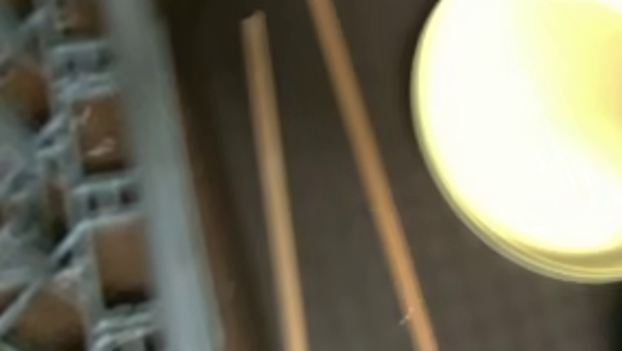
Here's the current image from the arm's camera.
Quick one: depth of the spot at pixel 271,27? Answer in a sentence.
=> Relative to the camera, the spot at pixel 271,27 sits at a depth of 36.8 centimetres.
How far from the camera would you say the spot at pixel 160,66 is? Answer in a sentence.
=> The spot at pixel 160,66 is at a depth of 34.9 centimetres.
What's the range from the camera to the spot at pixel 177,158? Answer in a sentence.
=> The camera sees the spot at pixel 177,158 at a depth of 34.0 centimetres.
